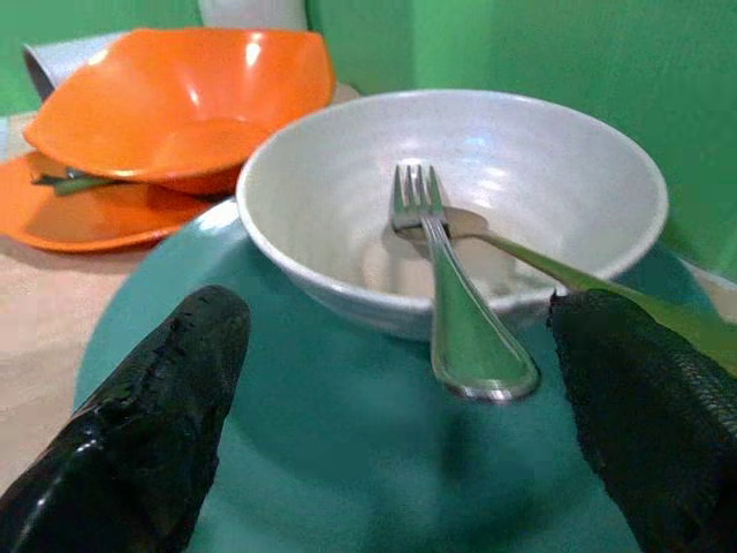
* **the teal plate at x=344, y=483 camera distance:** 14.0cm.
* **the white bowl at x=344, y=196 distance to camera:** 21.6cm.
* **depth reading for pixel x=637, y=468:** 7.2cm.
